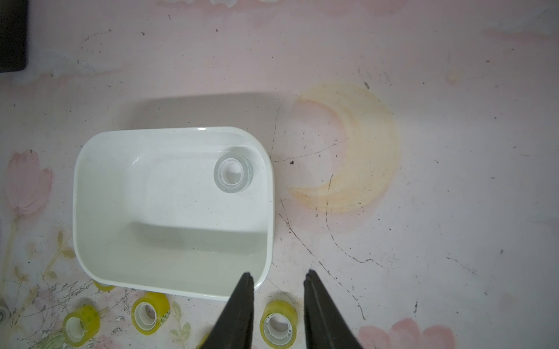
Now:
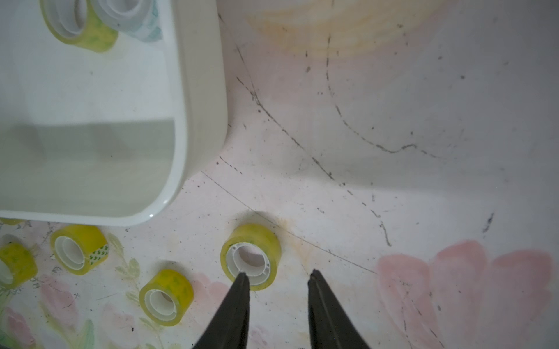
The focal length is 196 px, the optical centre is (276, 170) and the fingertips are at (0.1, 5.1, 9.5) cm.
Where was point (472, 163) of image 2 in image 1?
[401, 272]
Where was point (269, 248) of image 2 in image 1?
[292, 318]
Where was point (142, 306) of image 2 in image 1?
out of view
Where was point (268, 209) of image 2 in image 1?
[291, 291]
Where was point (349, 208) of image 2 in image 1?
[339, 293]
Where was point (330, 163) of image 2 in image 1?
[328, 265]
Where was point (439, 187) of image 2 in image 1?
[387, 284]
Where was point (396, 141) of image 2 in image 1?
[363, 257]
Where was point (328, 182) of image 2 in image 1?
[327, 276]
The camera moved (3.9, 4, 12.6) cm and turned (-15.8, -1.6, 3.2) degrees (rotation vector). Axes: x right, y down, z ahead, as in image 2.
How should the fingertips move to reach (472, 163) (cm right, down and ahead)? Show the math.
In image 1: (401, 272)
Lens distortion: small
With the camera's turn undone = (401, 272) rotated by (15.8, 1.6, -3.2) degrees = (401, 205)
Parallax in x = 401 - 472 = -71 px
Pixels from centre = 401 - 276 = 125 px
Depth = (focal length × move right - pixels from centre × move ahead) / parallax = (196 × 3.9 - 125 × 12.6) / (-71) = (764.4 - 1575) / (-71) = -810.6 / (-71) = 11.4 cm
Right of the camera = (x - centre x) × depth / focal length = (472 - 276) × 11.4 / 196 = 11.4 cm
Down from the camera = (y - centre y) × depth / focal length = (163 - 170) × 11.4 / 196 = -0.4 cm
From the fingertips = (right, down, depth) - fingertips = (11.4, -0.4, 11.4) - (0.1, 5.1, 9.5) = (11.3, -5.5, 1.9) cm
If I closed now, would that point be between the fingertips? no
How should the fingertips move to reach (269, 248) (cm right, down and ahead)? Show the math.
In image 1: (292, 318)
Lens distortion: small
With the camera's turn undone = (292, 318) rotated by (15.8, 1.6, -3.2) degrees = (301, 246)
Parallax in x = 301 - 269 = 32 px
Pixels from centre = 301 - 276 = 25 px
Depth = (focal length × move right - pixels from centre × move ahead) / parallax = (196 × 3.9 - 25 × 12.6) / 32 = (764.4 - 315) / 32 = 449.4 / 32 = 14.0 cm
Right of the camera ≈ -0.5 cm
Down from the camera ≈ 5.2 cm
From the fingertips = (right, down, depth) - fingertips = (-0.5, 5.2, 14.0) - (0.1, 5.1, 9.5) = (-0.6, 0.1, 4.5) cm
If I closed now, would that point be between the fingertips? no
